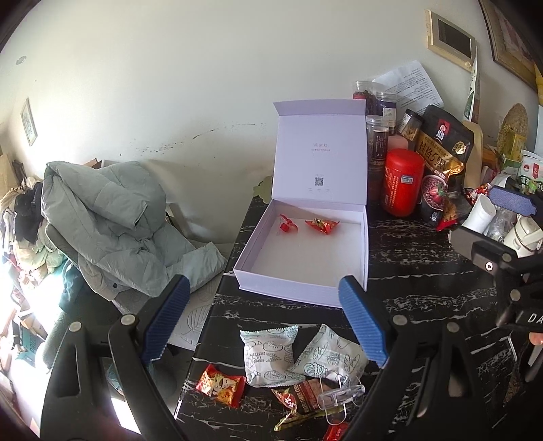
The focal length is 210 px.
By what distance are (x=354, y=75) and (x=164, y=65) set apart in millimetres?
614

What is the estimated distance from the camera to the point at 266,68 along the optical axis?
19.60 inches

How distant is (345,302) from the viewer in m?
0.10

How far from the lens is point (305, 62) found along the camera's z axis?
46.4 centimetres

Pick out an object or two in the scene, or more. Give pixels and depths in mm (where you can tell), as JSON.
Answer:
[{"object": "red canister", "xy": [404, 183], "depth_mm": 397}, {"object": "brown-red wrapper", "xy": [305, 397]}, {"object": "pale lilac box", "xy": [302, 261], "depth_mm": 408}, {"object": "black marbled table", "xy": [414, 271], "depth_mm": 328}]

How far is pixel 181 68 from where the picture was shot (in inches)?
20.50

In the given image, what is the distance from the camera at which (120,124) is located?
0.68 m

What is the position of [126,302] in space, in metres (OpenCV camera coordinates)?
(-0.502, 0.309, 0.587)

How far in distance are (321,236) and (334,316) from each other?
19.4 centimetres

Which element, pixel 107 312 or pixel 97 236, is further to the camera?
pixel 107 312

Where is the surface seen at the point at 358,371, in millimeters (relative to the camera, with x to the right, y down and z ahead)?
(119, 195, 190)

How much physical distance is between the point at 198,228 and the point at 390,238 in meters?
0.82

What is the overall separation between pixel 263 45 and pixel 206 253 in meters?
0.76

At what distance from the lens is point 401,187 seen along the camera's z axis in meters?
0.41

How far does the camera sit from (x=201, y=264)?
2.453 ft

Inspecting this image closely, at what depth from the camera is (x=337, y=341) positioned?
234 mm

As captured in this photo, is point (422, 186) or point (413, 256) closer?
point (413, 256)

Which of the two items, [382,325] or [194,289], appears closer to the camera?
[382,325]
